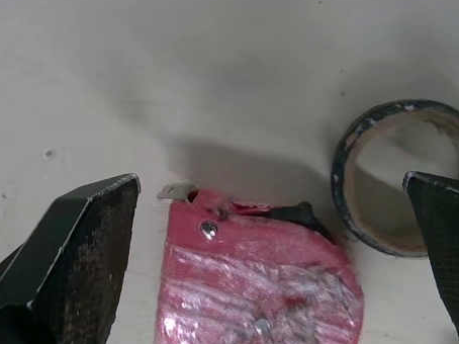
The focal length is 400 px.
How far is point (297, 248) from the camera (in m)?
0.104
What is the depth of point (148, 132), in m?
0.119
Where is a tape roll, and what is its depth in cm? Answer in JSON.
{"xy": [352, 206], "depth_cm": 11.1}
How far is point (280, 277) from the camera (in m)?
0.104
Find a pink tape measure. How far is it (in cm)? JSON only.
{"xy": [258, 289], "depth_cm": 10.3}
